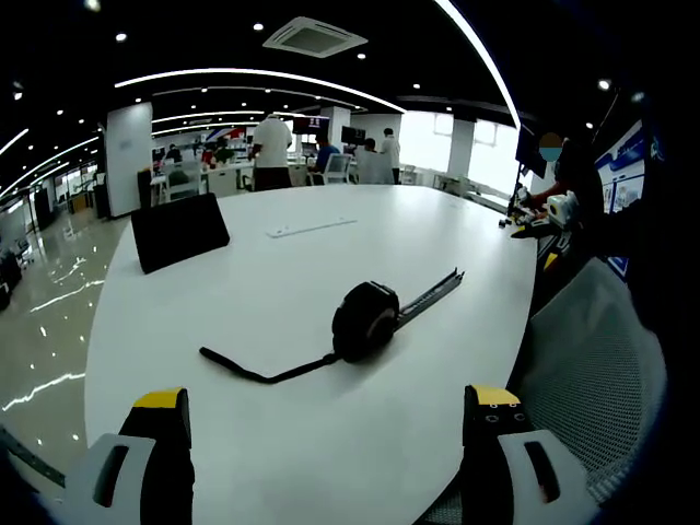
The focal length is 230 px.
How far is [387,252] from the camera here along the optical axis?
55.4 cm

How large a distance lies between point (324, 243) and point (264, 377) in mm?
388

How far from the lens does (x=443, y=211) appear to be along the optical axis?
1.083 meters

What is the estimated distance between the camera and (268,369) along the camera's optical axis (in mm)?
248

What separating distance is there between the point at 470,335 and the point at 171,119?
292.98 inches

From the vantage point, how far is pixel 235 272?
0.416 m

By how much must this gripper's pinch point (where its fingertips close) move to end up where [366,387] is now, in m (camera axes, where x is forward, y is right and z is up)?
(0.122, 0.030, -0.064)

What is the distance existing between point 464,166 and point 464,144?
57.6cm

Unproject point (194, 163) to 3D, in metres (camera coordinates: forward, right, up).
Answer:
(2.290, -1.804, 1.444)

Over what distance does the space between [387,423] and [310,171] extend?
12.260 ft

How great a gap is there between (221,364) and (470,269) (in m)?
0.564

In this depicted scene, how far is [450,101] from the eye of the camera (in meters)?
3.767

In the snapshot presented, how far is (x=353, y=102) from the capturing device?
5.085 metres

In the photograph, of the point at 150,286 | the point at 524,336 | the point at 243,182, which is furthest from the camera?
the point at 243,182

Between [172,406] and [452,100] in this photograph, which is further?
[452,100]

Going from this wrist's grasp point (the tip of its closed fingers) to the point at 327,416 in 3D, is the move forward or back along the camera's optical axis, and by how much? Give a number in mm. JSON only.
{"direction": "forward", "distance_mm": 89}

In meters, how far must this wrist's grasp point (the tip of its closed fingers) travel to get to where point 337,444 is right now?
0.117

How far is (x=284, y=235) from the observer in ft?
1.940

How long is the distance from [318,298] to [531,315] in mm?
444

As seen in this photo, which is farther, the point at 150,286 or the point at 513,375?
the point at 150,286

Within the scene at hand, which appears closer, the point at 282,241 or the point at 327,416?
the point at 327,416

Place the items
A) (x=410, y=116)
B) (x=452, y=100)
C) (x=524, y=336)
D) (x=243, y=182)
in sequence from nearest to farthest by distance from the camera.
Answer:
(x=524, y=336) → (x=243, y=182) → (x=452, y=100) → (x=410, y=116)

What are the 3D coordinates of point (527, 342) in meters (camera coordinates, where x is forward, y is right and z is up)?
(0.301, 0.343, -0.117)

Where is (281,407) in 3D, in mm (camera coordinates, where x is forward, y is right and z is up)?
(208, -56, -133)

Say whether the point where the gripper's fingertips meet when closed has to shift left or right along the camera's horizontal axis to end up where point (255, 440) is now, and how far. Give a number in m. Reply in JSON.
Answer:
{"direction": "left", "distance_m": 0.080}

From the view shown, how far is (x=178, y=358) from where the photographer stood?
0.771ft

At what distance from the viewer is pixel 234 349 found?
26.5 cm
